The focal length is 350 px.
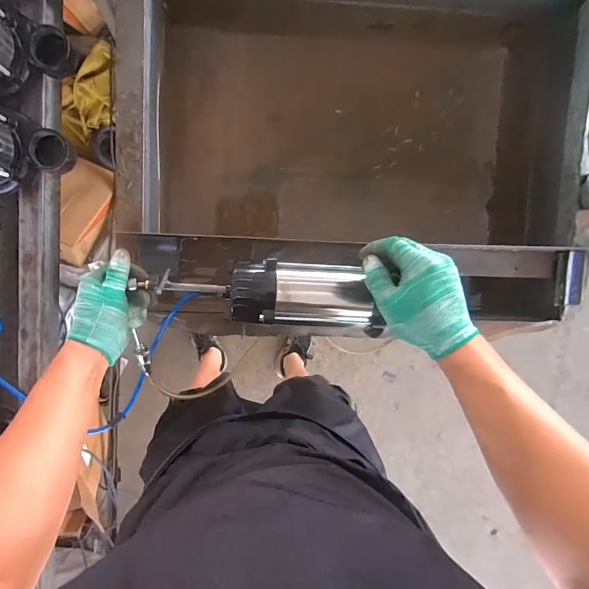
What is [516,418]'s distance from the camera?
351 mm

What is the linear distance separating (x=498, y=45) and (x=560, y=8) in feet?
0.34

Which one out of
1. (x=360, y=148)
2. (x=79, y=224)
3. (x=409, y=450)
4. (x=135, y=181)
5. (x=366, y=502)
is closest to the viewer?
(x=366, y=502)

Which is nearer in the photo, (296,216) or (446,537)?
(296,216)

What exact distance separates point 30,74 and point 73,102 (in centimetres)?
71.4

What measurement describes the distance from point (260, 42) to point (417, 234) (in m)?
0.48

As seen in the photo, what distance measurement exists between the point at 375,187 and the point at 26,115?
60.7cm

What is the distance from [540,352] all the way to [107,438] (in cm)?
166.4

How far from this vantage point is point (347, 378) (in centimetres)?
139.9

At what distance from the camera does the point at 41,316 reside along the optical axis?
48.5cm

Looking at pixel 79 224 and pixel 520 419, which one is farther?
pixel 79 224

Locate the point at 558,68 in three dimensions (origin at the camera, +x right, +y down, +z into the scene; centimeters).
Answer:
(43.7, -38.2, 64.7)

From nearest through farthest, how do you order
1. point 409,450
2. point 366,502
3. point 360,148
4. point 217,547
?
point 217,547 → point 366,502 → point 360,148 → point 409,450

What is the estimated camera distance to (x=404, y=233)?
686mm

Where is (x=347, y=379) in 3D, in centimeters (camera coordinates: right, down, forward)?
(19.2, 32.9, 140.1)

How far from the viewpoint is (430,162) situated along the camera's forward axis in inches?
28.83

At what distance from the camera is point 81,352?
14.75 inches

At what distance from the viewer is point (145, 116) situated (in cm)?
49.2

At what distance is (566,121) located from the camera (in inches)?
24.97

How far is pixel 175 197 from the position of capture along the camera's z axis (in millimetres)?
663

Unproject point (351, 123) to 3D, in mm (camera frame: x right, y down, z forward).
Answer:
(110, -353, 733)

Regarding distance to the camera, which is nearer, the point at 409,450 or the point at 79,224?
the point at 79,224

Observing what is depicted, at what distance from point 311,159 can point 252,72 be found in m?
0.20
